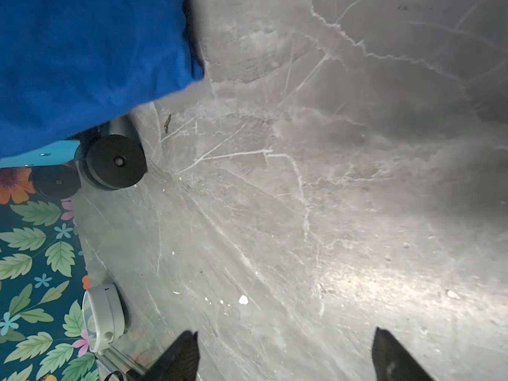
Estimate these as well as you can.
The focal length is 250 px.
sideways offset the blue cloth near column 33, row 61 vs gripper left by 0.159m
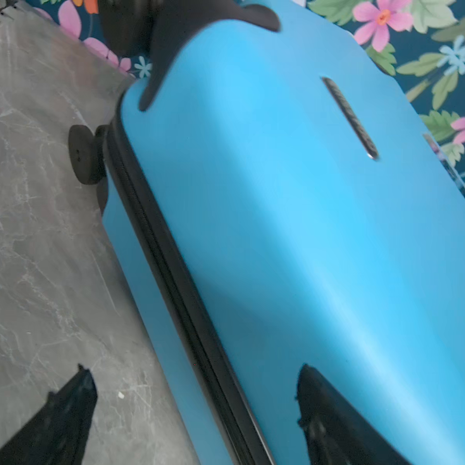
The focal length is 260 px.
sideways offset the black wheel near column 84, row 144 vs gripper left by 0.114m
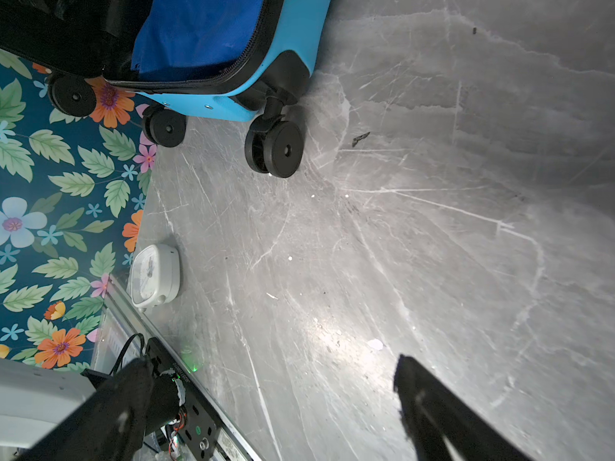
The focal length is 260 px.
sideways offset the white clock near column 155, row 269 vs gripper left by 0.178m
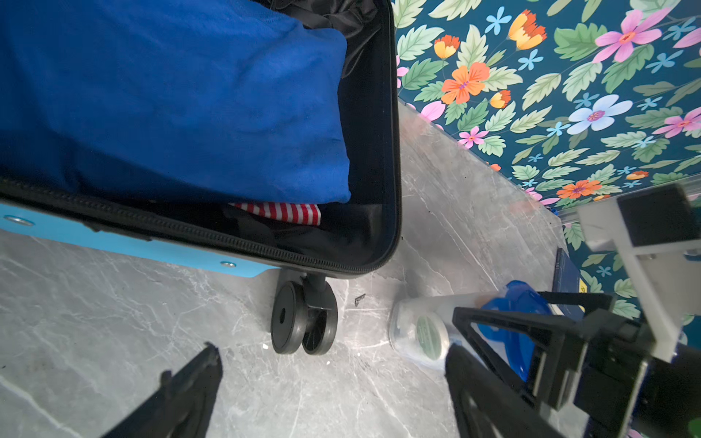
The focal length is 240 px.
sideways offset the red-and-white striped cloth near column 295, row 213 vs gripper left by 0.033m
